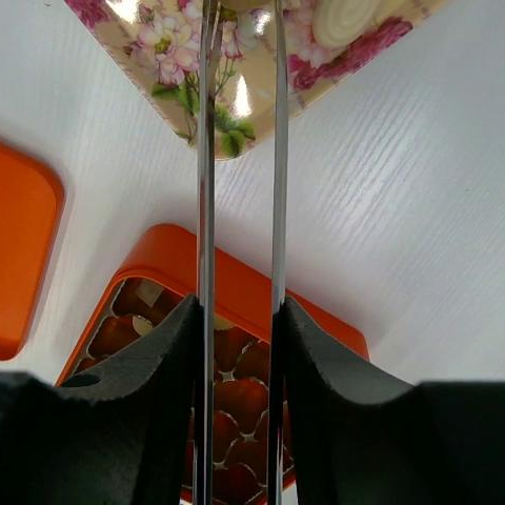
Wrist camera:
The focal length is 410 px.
**Moving 23 centimetres along the pointing direction, do the gripper's fingertips undershoot the floral tray at [148, 36]?
(A) No
(B) Yes**
A

**For lining up with the floral tray at [148, 36], which lateral direction is correct for the gripper?
(A) right
(B) left**
B

